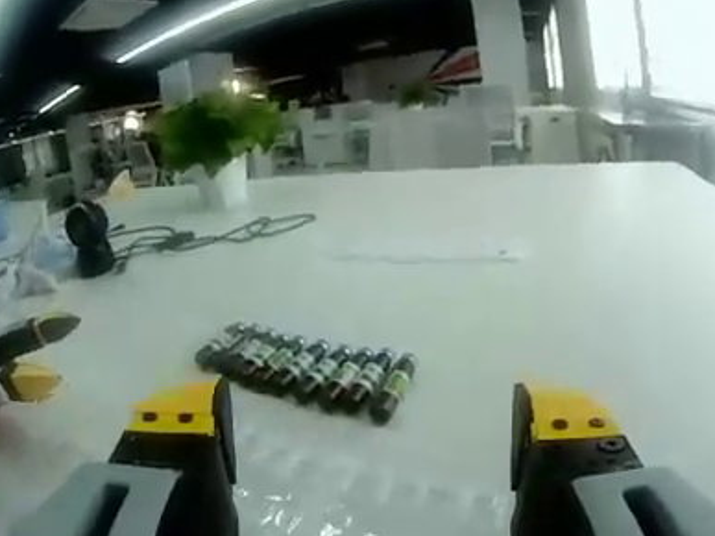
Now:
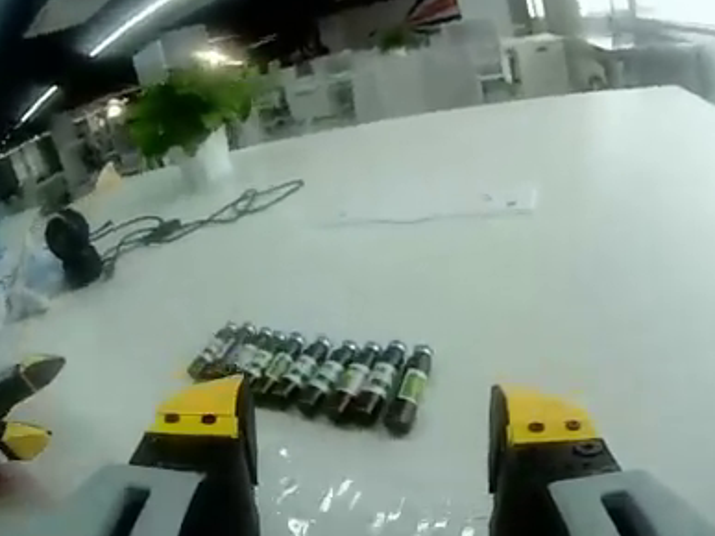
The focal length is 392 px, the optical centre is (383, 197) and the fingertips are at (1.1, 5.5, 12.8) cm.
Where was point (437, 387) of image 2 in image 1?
[418, 389]
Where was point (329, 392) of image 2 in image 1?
[324, 383]
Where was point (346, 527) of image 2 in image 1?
[329, 497]
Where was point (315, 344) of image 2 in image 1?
[314, 345]
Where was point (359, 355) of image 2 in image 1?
[352, 357]
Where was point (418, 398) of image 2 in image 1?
[400, 394]
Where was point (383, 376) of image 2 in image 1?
[371, 374]
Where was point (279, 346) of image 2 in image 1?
[283, 344]
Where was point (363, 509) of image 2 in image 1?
[347, 484]
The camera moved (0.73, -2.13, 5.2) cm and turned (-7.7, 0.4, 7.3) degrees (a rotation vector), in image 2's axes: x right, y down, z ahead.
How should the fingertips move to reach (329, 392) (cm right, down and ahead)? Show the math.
Match in image 1: (324, 383)
Lens distortion: large, but it has little effect on this depth
Corrected for the turn = (324, 383) rotated by (7.7, -0.4, -7.3) degrees = (344, 328)
Parallax in y = 328 - 392 = -64 px
Pixels from centre = 328 - 197 = 131 px
Depth = (focal length × move down - pixels from centre × move ahead) / parallax = (392 × (-2.13) - 131 × 5.2) / (-64) = (-834.96 - 681.2) / (-64) = -1516.16 / (-64) = 23.7 cm
Right of the camera ≈ -3.6 cm
Down from the camera ≈ 13.0 cm
From the fingertips = (right, down, depth) - fingertips = (-3.6, 13.0, 23.7) - (1.1, 5.5, 12.8) = (-4.7, 7.5, 10.9) cm
If I closed now, would that point be between the fingertips? no
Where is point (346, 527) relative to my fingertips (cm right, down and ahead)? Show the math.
Match in image 1: (329, 497)
Lens distortion: too large to triangulate
Estimated depth ≈ 15.7 cm
Right of the camera ≈ -2.1 cm
Down from the camera ≈ 18.1 cm
From the fingertips = (right, down, depth) - fingertips = (-2.1, 18.1, 15.7) - (1.1, 5.5, 12.8) = (-3.2, 12.6, 2.9) cm
If I closed now, would that point be between the fingertips? no
